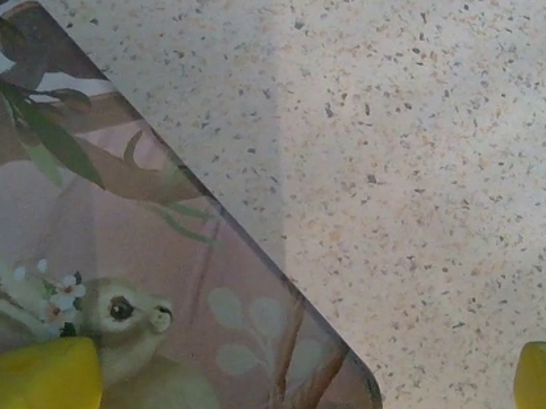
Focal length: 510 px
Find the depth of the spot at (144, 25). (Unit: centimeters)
18.9
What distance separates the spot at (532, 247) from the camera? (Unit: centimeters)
21.4
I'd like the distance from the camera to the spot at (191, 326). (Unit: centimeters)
10.2
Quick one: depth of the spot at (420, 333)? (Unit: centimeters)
20.1
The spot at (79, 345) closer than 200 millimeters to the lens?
Yes.
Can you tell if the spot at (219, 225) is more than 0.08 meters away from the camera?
Yes.
